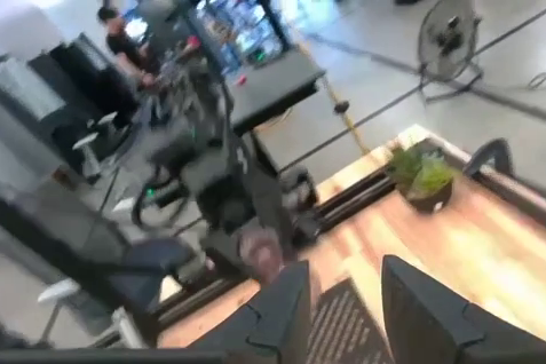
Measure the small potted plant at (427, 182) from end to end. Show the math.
Physical span ≈ 11.0 cm
Edges: (391, 176), (452, 186)
Span in the image = √((452 - 391)² + (186 - 176)²) = 62 px
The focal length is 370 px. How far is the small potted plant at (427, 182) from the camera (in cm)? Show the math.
Distance = focal length · physical span / span in the image = 370 · 11.0 / 62 = 65.6 cm
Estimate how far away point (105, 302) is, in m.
0.734
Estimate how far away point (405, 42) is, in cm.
391.7
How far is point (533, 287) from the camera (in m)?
0.509
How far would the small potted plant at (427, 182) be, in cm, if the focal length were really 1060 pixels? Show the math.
Distance = focal length · physical span / span in the image = 1060 · 11.0 / 62 = 188.1 cm
